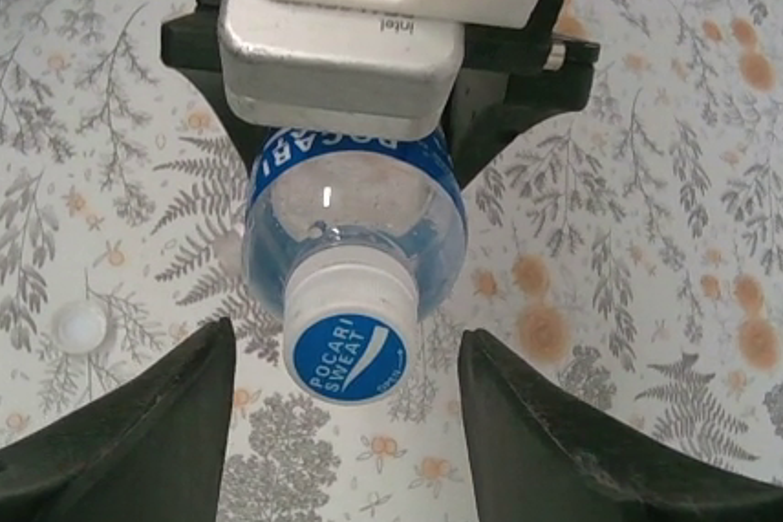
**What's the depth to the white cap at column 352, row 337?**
154 mm

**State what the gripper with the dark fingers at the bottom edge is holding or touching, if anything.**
Nothing visible; its fingers are open.

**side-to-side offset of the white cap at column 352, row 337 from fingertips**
right 1 mm

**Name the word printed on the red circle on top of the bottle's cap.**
The circle on the cap is blue, not red, and it reads "POCARI SWEAT" along with "OPEN".

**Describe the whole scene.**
A clear plastic Pocari Sweat bottle with a blue label and a white cap points toward the camera, between two dark gripper fingers at the bottom. Above it are black mechanical parts and a silver device marked "intel". The background is a pale surface patterned with grey leaves and orange flowers, with a small round white object on the left.

